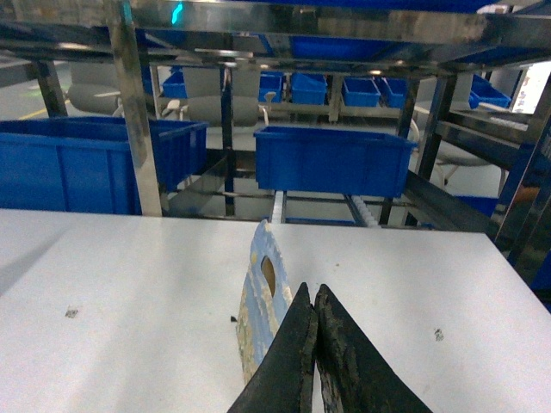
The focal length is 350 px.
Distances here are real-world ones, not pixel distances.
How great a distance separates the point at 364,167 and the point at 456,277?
524 millimetres

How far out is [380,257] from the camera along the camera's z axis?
1.871 feet

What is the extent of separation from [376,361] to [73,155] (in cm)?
75.0

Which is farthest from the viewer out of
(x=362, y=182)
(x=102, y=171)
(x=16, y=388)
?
(x=362, y=182)

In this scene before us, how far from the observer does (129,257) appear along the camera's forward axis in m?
0.540

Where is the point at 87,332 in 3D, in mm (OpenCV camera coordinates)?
(-238, 142, 416)

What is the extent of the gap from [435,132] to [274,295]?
3.520ft

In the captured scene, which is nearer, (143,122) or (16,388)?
(16,388)

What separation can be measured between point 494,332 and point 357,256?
0.693 ft

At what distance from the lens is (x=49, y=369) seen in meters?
0.373

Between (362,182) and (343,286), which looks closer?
(343,286)

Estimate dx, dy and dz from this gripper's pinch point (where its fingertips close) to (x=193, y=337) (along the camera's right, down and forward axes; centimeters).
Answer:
(-11.8, 12.5, 31.4)

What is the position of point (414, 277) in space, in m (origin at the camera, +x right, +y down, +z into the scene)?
(0.201, 0.096, 0.532)

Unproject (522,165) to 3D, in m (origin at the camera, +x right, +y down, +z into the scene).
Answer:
(0.419, -0.088, 0.606)

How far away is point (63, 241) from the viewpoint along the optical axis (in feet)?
1.866

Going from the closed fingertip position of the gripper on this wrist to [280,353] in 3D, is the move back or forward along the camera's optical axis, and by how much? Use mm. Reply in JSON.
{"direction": "back", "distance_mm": 30}

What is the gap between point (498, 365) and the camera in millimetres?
405

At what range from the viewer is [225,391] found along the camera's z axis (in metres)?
0.359

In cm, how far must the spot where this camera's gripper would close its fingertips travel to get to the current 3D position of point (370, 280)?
44.4

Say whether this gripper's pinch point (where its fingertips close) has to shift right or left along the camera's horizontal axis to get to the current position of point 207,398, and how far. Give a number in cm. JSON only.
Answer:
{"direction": "left", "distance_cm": 8.7}

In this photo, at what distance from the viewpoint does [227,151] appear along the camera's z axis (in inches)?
50.58

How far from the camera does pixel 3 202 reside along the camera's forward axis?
71.7 centimetres

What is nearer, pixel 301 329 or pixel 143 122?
pixel 301 329

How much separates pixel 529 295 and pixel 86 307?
0.624 metres

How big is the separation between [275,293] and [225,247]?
29.4 centimetres

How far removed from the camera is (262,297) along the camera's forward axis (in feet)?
1.069

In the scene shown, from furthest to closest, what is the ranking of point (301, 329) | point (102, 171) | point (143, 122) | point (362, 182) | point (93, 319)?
1. point (362, 182)
2. point (102, 171)
3. point (143, 122)
4. point (93, 319)
5. point (301, 329)
